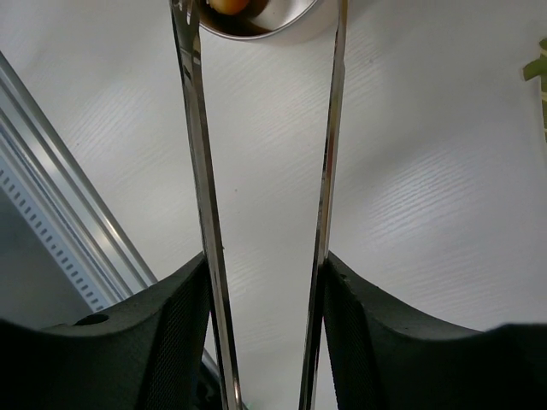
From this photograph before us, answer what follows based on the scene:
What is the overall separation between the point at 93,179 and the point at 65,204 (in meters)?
0.07

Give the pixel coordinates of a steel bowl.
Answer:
(295,29)

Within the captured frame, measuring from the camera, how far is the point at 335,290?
0.11 m

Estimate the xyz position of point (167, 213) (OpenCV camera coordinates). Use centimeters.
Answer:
(-10.8, 0.6, 34.1)

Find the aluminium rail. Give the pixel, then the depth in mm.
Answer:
(60,171), 377 mm

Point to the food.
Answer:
(226, 8)

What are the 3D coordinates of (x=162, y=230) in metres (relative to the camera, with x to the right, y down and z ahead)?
(-0.116, 0.023, 0.351)

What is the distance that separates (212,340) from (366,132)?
0.940 feet

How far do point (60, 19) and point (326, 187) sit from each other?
288 mm

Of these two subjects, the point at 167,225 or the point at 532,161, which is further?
the point at 167,225

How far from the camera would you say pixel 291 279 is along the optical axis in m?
0.31

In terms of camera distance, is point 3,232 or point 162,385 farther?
point 3,232

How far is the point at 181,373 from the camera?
8.8 centimetres

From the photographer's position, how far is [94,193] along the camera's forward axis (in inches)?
14.58

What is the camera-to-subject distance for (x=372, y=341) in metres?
0.07

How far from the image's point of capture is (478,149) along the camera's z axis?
22.0cm

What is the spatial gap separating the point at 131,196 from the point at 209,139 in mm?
121

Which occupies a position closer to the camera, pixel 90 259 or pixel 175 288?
pixel 175 288

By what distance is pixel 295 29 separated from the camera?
0.739 feet

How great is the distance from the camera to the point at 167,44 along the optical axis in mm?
275
